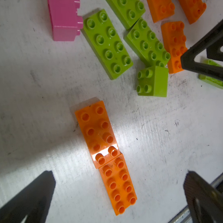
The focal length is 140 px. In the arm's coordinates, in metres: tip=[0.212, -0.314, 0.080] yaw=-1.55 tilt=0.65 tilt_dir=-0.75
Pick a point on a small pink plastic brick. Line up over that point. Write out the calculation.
Small pink plastic brick: pixel (64, 12)
Spot straight below the gripper: (96, 153)
Error right in the picture: about -0.032 m
Error up in the picture: about 0.116 m
Picture right, in the arm's axes = (cos(yaw), sin(yaw)) = (cos(-1.55), sin(-1.55)) = (0.021, -1.000)
Picture up, in the arm's axes = (-sin(yaw), cos(yaw)) = (1.000, 0.021)
Move = error right * picture right + error up * picture up = -0.032 * (0.021, -1.000) + 0.116 * (1.000, 0.021) = (0.115, 0.034) m
Goal = tip + move = (0.212, -0.314) + (0.115, 0.034) = (0.327, -0.280) m
Length of the move = sqrt(0.115^2 + 0.034^2) = 0.120 m
Lined up already (within 0.02 m)? 0.120 >= 0.02, so no
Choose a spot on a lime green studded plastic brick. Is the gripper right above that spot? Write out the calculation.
Lime green studded plastic brick: pixel (107, 44)
Spot straight below the gripper: (96, 153)
Error right in the picture: about 0.013 m
Error up in the picture: about 0.107 m
Picture right, in the arm's axes = (cos(yaw), sin(yaw)) = (cos(-1.55), sin(-1.55)) = (0.021, -1.000)
Picture up, in the arm's axes = (-sin(yaw), cos(yaw)) = (1.000, 0.021)
Move = error right * picture right + error up * picture up = 0.013 * (0.021, -1.000) + 0.107 * (1.000, 0.021) = (0.107, -0.011) m
Goal = tip + move = (0.212, -0.314) + (0.107, -0.011) = (0.319, -0.325) m
Length of the move = sqrt(0.107^2 + (-0.011)^2) = 0.108 m
Lined up (within 0.02 m)? 0.108 >= 0.02, so no
